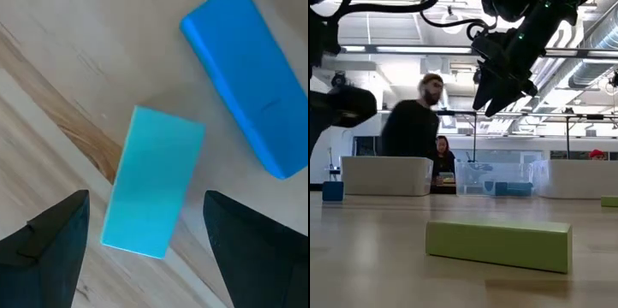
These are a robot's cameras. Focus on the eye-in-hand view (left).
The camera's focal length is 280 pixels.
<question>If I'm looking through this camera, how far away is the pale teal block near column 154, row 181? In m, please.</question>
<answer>0.110 metres.</answer>
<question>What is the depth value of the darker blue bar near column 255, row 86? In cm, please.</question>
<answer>Roughly 10.3 centimetres.</answer>
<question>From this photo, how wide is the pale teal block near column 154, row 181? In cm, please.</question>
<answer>About 2.9 centimetres.</answer>
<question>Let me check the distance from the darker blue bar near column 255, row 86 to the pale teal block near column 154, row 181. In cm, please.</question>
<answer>They're about 5.2 centimetres apart.</answer>
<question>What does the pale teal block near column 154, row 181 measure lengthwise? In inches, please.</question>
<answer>2.3 inches or so.</answer>
